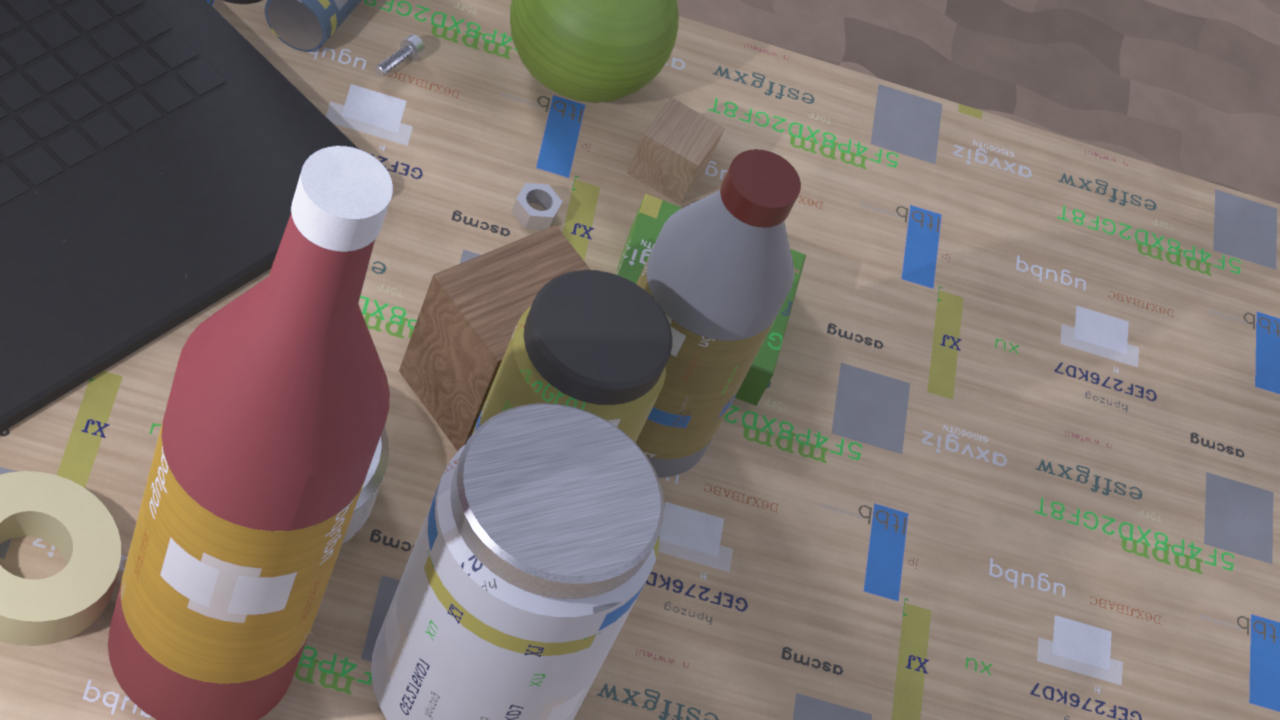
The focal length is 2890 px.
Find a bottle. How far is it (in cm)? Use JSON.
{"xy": [258, 466], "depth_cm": 99.6}
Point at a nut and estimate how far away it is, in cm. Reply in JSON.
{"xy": [540, 198], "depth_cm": 134.7}
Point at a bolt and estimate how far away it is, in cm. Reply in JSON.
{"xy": [407, 51], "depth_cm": 137.2}
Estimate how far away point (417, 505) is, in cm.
123.3
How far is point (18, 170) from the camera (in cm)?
126.3
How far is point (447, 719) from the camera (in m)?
1.13
